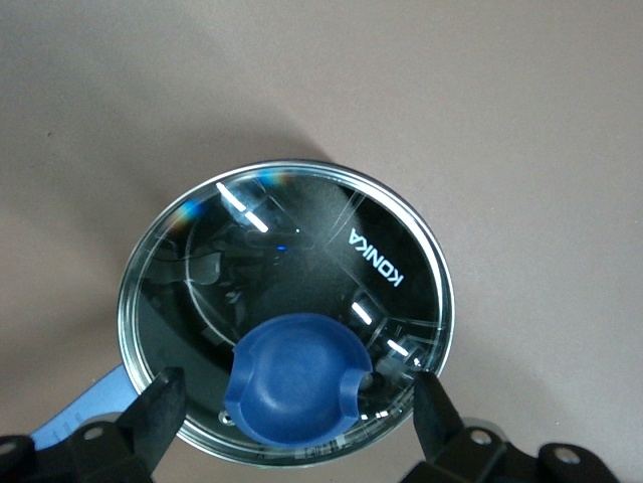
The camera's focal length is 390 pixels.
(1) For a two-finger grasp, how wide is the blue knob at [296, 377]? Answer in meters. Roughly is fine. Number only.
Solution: 0.05
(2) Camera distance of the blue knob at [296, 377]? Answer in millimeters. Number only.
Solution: 157
